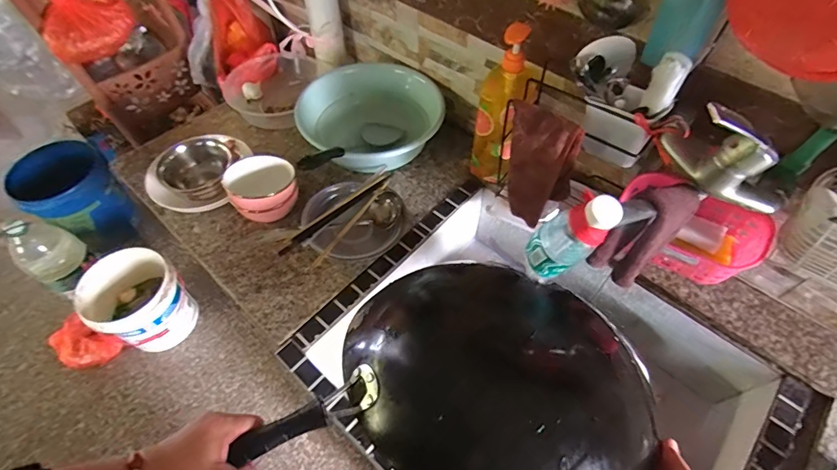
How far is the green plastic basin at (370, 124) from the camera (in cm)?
91.9
